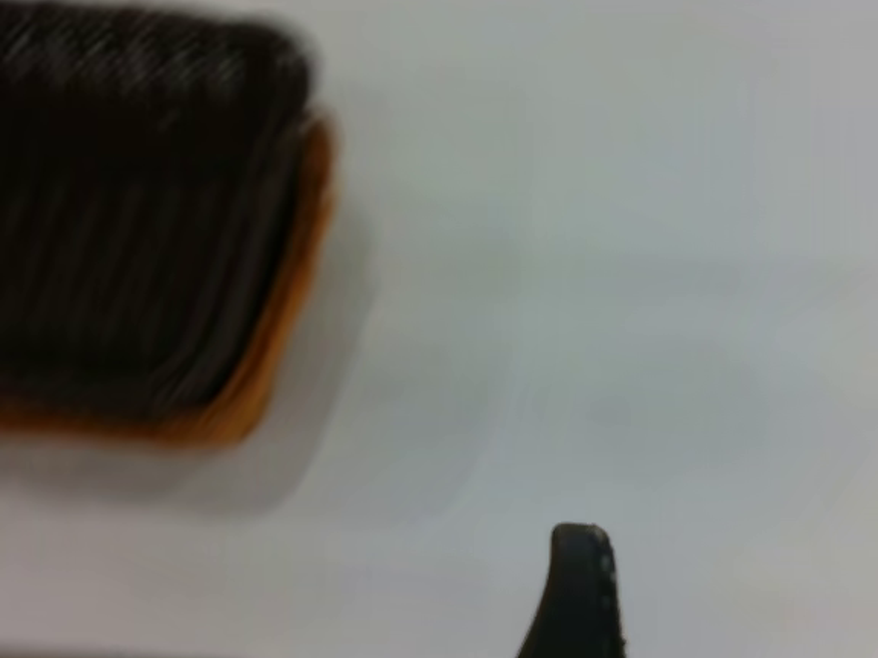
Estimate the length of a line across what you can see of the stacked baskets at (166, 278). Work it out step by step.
Real size ~ 21.7 cm
Edges: (166, 11), (166, 445)
Apparent size = 445 - 11 = 434 px
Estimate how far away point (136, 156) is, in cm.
52.4
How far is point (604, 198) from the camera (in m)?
0.56
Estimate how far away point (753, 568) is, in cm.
45.7
